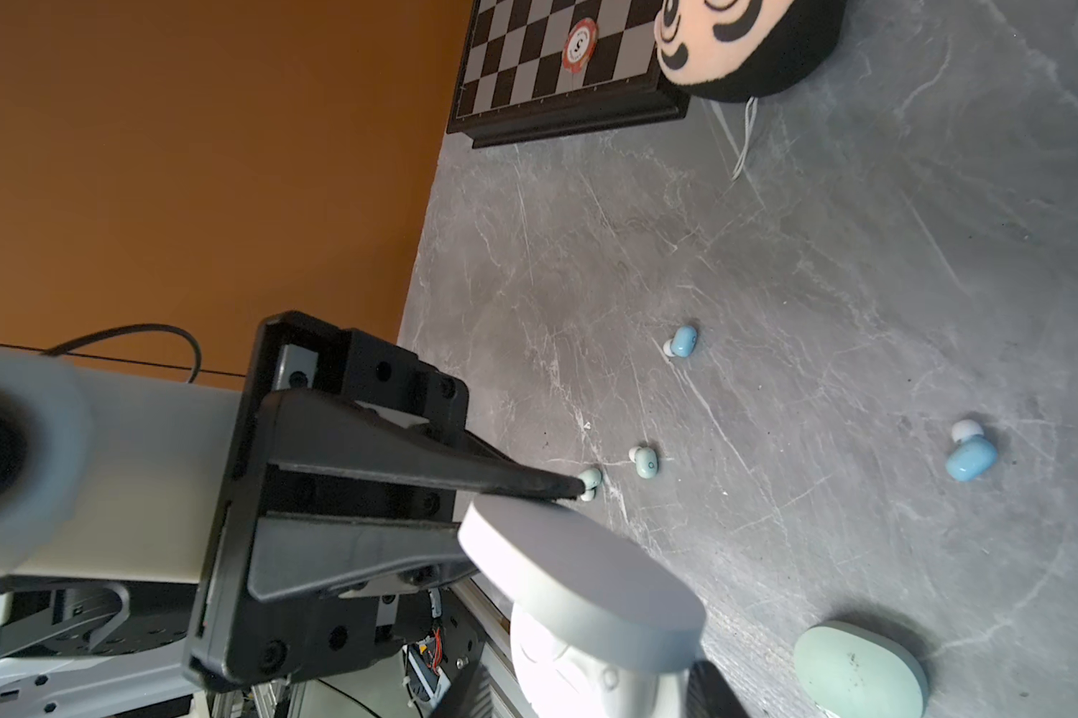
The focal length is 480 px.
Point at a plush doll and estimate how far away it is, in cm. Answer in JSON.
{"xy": [739, 44], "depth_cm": 27.1}
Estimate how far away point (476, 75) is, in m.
0.528
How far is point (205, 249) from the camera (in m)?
0.566
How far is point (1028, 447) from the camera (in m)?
0.224
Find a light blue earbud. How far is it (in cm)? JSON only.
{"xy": [974, 457], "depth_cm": 22.6}
